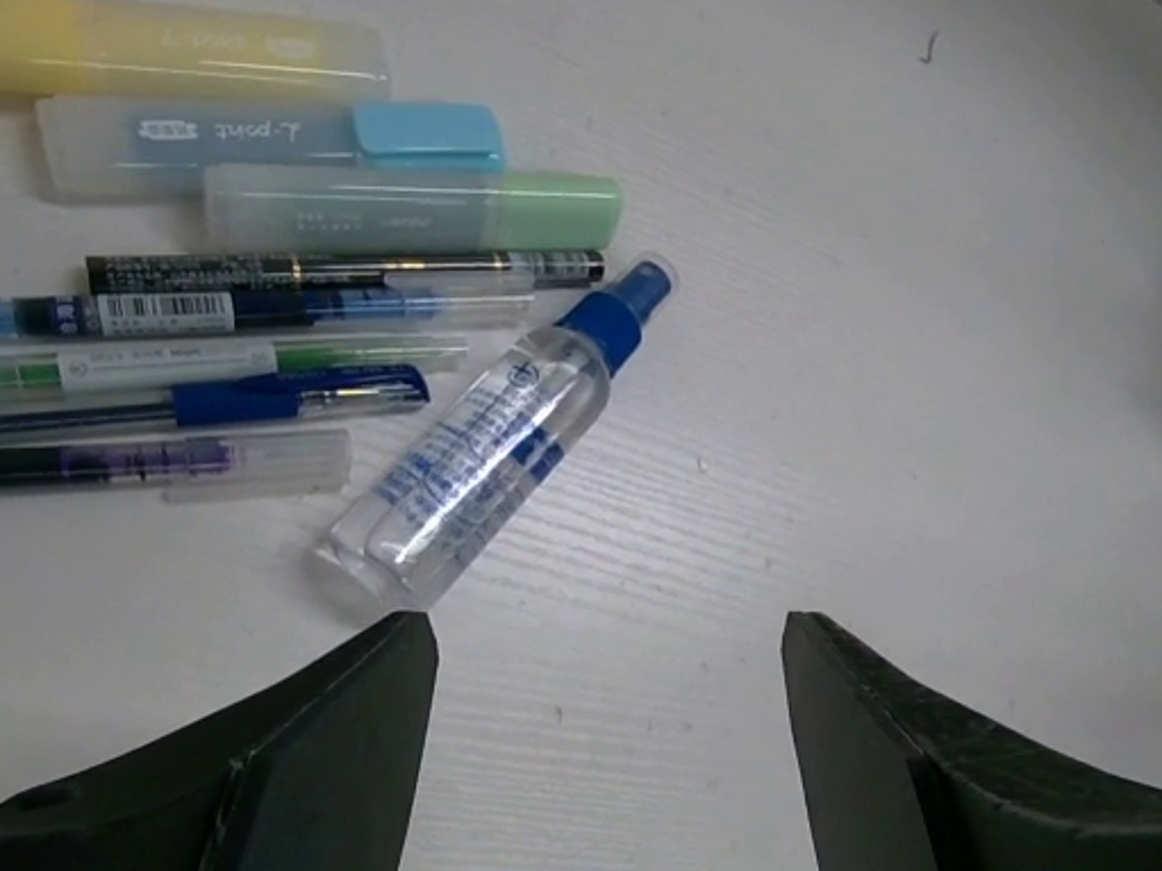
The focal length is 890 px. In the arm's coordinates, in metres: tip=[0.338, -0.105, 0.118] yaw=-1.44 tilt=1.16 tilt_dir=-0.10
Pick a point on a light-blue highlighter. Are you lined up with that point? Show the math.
Light-blue highlighter: pixel (271, 139)
Where the gripper would land if it went straight down: (433, 667)
Offset right in the picture ≈ -0.054 m
Offset up in the picture ≈ 0.132 m
Picture right, in the arm's axes = (cos(yaw), sin(yaw)) = (cos(-1.44), sin(-1.44)) = (0.130, -0.991)
Picture up, in the arm's axes = (-sin(yaw), cos(yaw)) = (0.991, 0.130)
Move = offset right × picture right + offset up × picture up = -0.054 × (0.130, -0.991) + 0.132 × (0.991, 0.130) = (0.124, 0.071) m
Target = tip + move = (0.338, -0.105) + (0.124, 0.071) = (0.462, -0.034) m
Distance to move = √(0.124² + 0.071²) = 0.143 m
Lined up (within 0.02 m)? 0.143 ≥ 0.02, so no
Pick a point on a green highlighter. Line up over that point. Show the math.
Green highlighter: pixel (405, 203)
Where the gripper would land if it went straight down: (433, 667)
Offset right in the picture ≈ -0.019 m
Offset up in the picture ≈ 0.123 m
Picture right, in the arm's axes = (cos(yaw), sin(yaw)) = (cos(-1.44), sin(-1.44)) = (0.130, -0.991)
Picture up, in the arm's axes = (-sin(yaw), cos(yaw)) = (0.991, 0.130)
Move = offset right × picture right + offset up × picture up = -0.019 × (0.130, -0.991) + 0.123 × (0.991, 0.130) = (0.119, 0.035) m
Target = tip + move = (0.338, -0.105) + (0.119, 0.035) = (0.457, -0.070) m
Distance to move = √(0.119² + 0.035²) = 0.124 m
Lined up before the move (within 0.02 m)? 0.124 ≥ 0.02, so no
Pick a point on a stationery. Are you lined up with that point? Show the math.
Stationery: pixel (271, 239)
Where the gripper would land if it went straight down: (433, 667)
Offset right in the picture ≈ -0.051 m
Offset up in the picture ≈ 0.108 m
Picture right, in the arm's axes = (cos(yaw), sin(yaw)) = (cos(-1.44), sin(-1.44)) = (0.130, -0.991)
Picture up, in the arm's axes = (-sin(yaw), cos(yaw)) = (0.991, 0.130)
Move = offset right × picture right + offset up × picture up = -0.051 × (0.130, -0.991) + 0.108 × (0.991, 0.130) = (0.100, 0.065) m
Target = tip + move = (0.338, -0.105) + (0.100, 0.065) = (0.438, -0.040) m
Distance to move = √(0.100² + 0.065²) = 0.119 m
Lined up (within 0.02 m)? 0.119 ≥ 0.02, so no
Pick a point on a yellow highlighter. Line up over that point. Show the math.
Yellow highlighter: pixel (137, 42)
Where the gripper would land if it went straight down: (433, 667)
Offset right in the picture ≈ -0.086 m
Offset up in the picture ≈ 0.148 m
Picture right, in the arm's axes = (cos(yaw), sin(yaw)) = (cos(-1.44), sin(-1.44)) = (0.130, -0.991)
Picture up, in the arm's axes = (-sin(yaw), cos(yaw)) = (0.991, 0.130)
Move = offset right × picture right + offset up × picture up = -0.086 × (0.130, -0.991) + 0.148 × (0.991, 0.130) = (0.135, 0.104) m
Target = tip + move = (0.338, -0.105) + (0.135, 0.104) = (0.473, -0.001) m
Distance to move = √(0.135² + 0.104²) = 0.170 m
Lined up before the move (within 0.02 m)? 0.170 ≥ 0.02, so no
